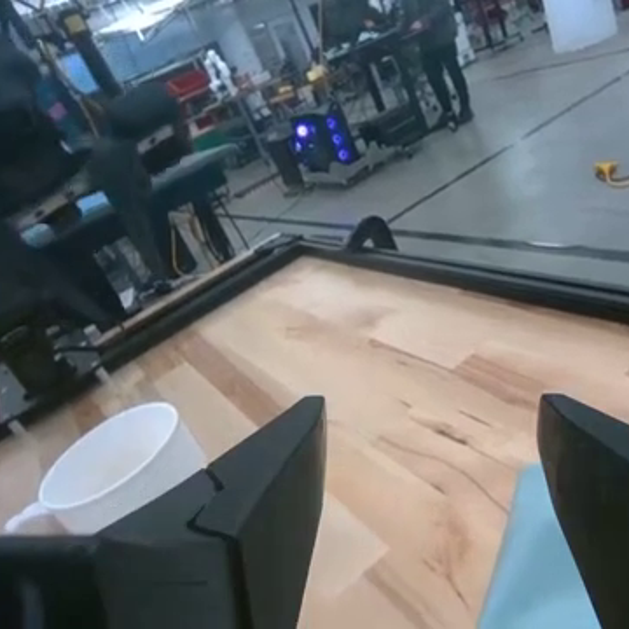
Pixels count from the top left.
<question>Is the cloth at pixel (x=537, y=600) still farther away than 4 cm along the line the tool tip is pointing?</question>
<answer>yes</answer>
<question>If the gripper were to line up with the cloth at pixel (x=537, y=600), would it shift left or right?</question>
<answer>right</answer>
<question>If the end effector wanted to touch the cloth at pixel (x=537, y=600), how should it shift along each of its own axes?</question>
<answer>right by 5.8 cm, then down by 14.2 cm, then forward by 8.7 cm</answer>
